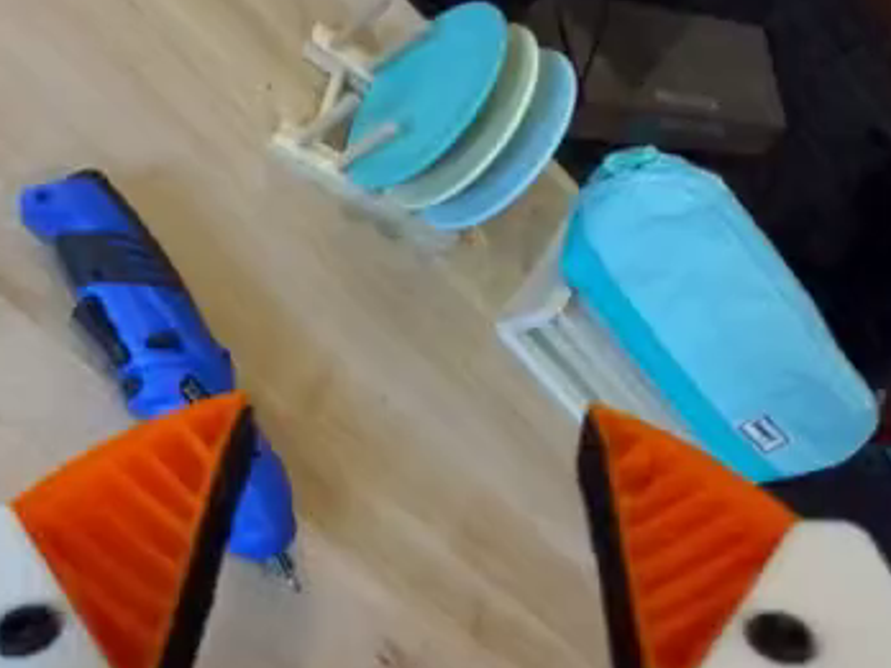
The real-world width of the light blue bag is close to 10.1 cm.
Of the screwdriver and the light blue bag, the one with the larger depth is the light blue bag.
